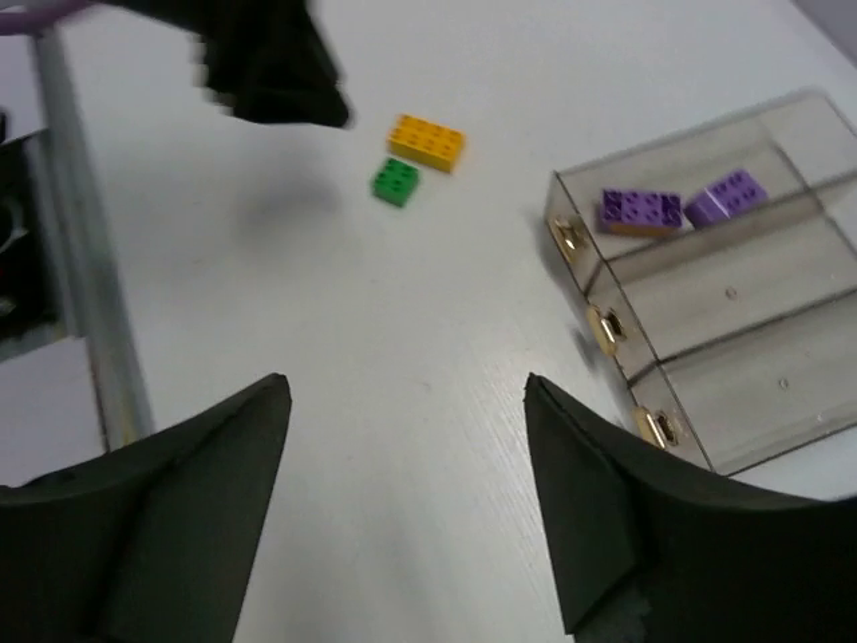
1. Is the purple lego at column 737, row 193 most distant from the right or left edge of the photo?
a) left
b) right
a) left
2. If a laser dot intended for the green brick at column 394, row 184 fell on the purple lego at column 737, row 193, would the dot be off to the left or right of where it should be?
a) right
b) left
a) right
